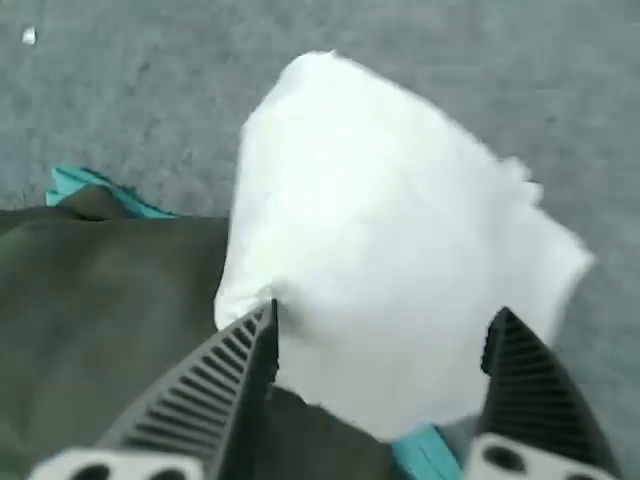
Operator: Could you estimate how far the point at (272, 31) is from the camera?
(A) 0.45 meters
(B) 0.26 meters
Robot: B
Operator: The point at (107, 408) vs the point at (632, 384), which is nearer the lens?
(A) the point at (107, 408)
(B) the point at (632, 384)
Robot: A
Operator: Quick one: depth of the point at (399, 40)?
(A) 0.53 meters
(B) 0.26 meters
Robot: B
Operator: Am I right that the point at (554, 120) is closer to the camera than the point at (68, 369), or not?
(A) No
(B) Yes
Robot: A
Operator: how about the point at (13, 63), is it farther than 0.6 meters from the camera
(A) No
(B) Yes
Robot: A
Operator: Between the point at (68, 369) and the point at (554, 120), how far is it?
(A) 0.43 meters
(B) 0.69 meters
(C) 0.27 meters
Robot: C
